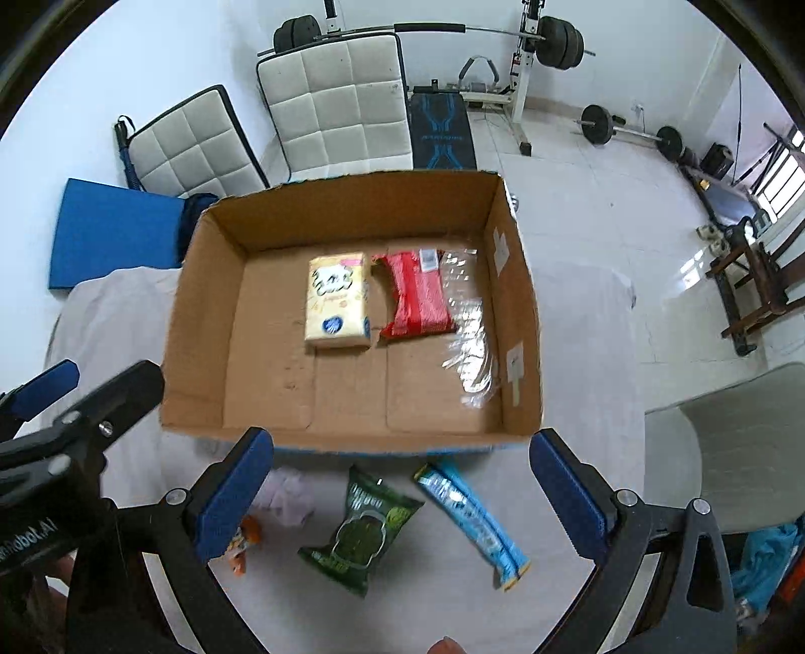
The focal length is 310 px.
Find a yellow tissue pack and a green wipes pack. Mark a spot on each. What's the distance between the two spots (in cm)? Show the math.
Yellow tissue pack: pixel (336, 319), depth ≈ 27.8 cm
Green wipes pack: pixel (376, 509), depth ≈ 26.1 cm
Gap across the image ≈ 18.1 cm
Depth gap = 27.8 - 26.1 = 1.7 cm
Straight-line distance = √(gap across the image² + depth gap²) = √(18.1² + 1.7²) = 18.2 cm
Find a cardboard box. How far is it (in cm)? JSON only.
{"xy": [239, 366], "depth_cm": 30.8}
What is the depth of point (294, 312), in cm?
32.1
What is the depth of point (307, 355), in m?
0.307
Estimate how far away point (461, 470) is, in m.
0.272
